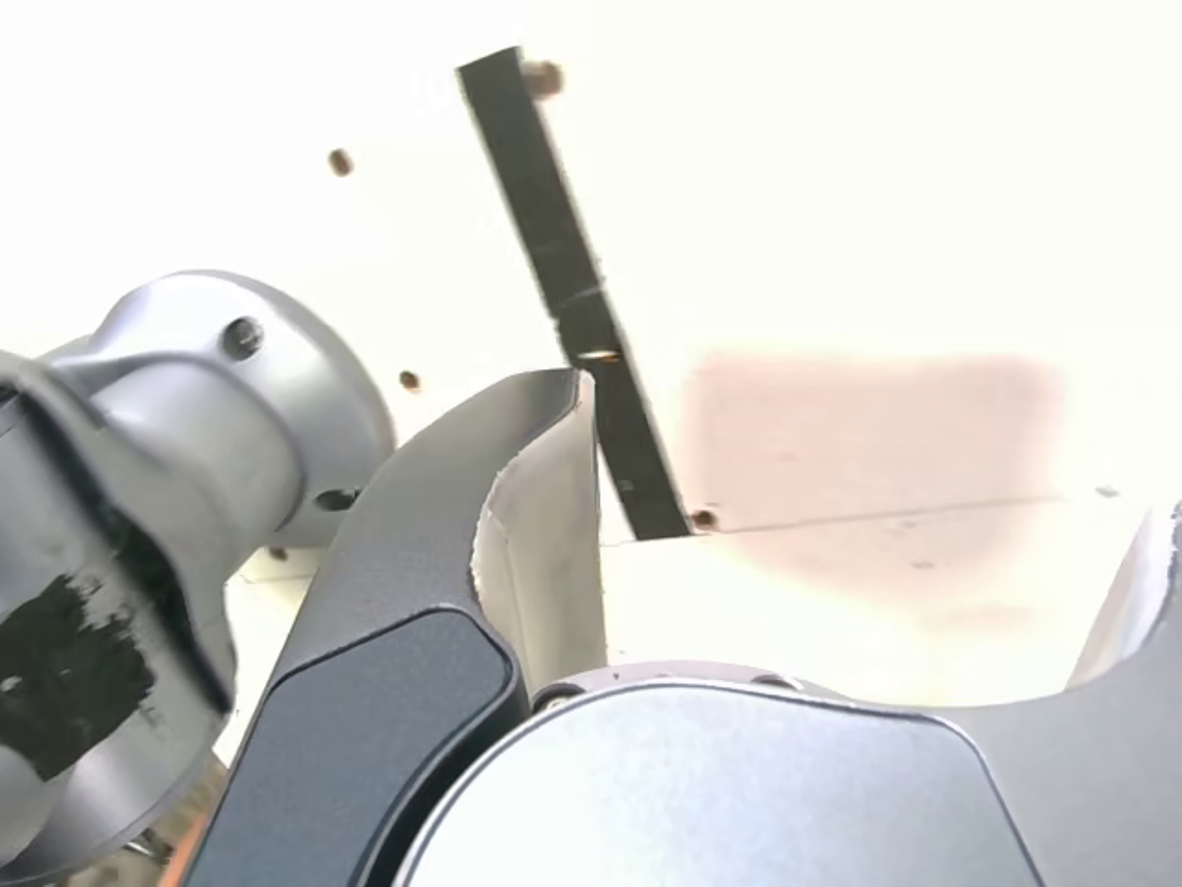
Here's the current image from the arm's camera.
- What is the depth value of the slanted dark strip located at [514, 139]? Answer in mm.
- around 181 mm
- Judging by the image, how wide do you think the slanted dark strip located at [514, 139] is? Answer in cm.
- around 1.6 cm
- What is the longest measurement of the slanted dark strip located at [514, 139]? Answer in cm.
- around 14.8 cm
